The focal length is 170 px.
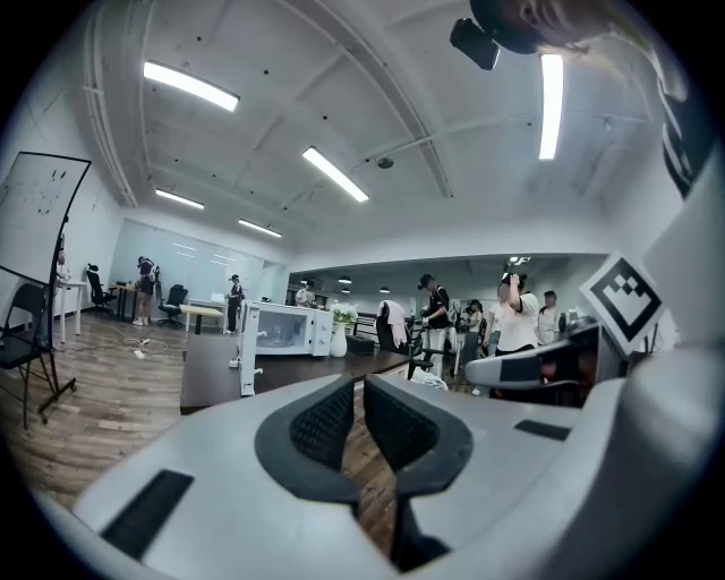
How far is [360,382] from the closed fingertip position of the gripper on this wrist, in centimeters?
69.3

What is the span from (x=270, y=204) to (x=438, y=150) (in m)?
4.663

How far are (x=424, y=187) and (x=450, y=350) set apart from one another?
316.0cm

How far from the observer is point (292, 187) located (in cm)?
380.9

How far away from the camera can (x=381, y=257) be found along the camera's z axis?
3939 mm

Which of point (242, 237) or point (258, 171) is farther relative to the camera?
point (242, 237)

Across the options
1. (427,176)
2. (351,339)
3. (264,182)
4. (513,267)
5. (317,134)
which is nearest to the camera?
(351,339)

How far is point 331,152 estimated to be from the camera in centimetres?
266.0

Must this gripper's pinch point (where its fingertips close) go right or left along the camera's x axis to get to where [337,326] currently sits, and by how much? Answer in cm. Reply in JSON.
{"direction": "left", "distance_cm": 16.0}

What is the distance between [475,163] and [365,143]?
188.2cm

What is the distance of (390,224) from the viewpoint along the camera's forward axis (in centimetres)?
387.5

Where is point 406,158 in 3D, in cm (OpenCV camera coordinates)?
(75.7, -229.3, 248.3)

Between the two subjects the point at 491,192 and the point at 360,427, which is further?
the point at 491,192

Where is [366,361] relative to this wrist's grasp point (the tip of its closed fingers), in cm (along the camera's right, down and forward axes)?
(1.5, 35.9, 82.7)

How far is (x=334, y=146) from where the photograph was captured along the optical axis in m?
2.520

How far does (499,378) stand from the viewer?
112mm

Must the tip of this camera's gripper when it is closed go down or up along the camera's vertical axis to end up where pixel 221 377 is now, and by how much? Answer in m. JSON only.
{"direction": "down", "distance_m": 0.238}

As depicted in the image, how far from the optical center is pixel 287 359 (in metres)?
0.761

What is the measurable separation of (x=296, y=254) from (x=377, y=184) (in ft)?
13.429

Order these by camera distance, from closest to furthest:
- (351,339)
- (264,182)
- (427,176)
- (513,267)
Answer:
(351,339) < (427,176) < (264,182) < (513,267)

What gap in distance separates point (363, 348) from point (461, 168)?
3266 millimetres

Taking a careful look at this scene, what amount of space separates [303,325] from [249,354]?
50.3cm

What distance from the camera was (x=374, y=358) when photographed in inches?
40.58

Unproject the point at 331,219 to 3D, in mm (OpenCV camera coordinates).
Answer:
(-994, -2281, 5206)

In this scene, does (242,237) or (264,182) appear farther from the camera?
(242,237)

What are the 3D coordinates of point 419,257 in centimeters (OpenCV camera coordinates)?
(116.8, -66.2, 335.2)

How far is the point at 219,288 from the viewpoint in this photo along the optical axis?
417.8 centimetres
